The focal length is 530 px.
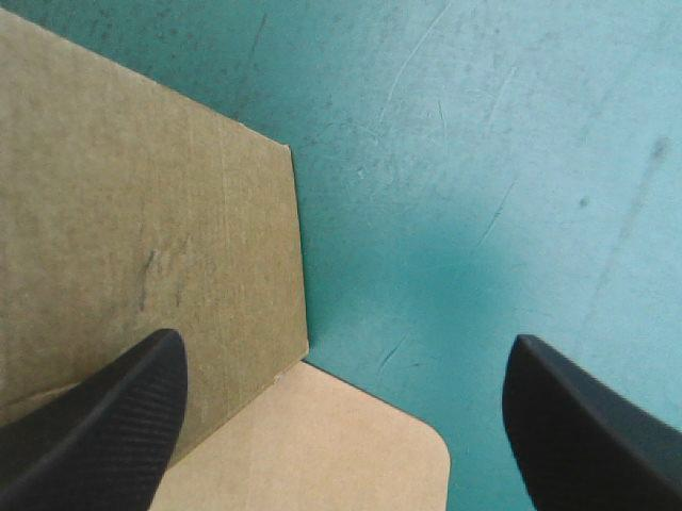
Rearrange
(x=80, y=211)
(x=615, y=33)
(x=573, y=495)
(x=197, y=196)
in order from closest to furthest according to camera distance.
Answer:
1. (x=573, y=495)
2. (x=80, y=211)
3. (x=197, y=196)
4. (x=615, y=33)

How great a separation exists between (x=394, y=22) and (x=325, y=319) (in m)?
0.15

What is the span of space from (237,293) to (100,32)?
18.5 cm

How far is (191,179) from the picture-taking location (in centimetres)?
15.6

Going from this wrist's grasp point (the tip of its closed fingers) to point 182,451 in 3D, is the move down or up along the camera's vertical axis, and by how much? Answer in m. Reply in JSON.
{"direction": "down", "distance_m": 0.026}

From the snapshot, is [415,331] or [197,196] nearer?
[197,196]

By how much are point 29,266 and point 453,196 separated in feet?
0.62

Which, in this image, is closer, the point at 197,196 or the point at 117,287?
the point at 117,287

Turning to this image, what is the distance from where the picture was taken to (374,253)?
0.26 m

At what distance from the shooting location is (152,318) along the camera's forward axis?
0.13 m

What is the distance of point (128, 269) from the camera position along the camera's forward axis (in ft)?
0.41

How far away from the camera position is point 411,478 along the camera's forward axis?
0.856 ft

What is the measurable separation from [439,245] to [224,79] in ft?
0.45

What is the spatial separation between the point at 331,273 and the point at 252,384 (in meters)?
0.09

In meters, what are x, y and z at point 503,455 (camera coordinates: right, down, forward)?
(0.078, 0.107, 0.252)

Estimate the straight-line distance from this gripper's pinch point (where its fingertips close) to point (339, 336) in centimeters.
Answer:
14.5

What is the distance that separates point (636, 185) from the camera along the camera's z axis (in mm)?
235

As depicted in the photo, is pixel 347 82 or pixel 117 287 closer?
pixel 117 287

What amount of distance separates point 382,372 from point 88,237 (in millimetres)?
180

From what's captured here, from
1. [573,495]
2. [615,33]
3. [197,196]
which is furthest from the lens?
[615,33]

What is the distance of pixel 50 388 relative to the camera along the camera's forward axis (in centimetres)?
9.9

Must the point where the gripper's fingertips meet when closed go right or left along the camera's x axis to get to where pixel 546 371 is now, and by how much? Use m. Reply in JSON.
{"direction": "right", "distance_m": 0.038}

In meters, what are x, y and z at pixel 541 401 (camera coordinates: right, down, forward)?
(0.039, 0.033, 0.102)

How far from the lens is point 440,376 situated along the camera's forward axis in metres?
0.26

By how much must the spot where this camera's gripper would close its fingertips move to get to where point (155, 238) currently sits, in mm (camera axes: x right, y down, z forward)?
(-49, -30, 13)

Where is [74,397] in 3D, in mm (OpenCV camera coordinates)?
(-44, 28, 88)

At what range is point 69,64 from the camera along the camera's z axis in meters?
0.11
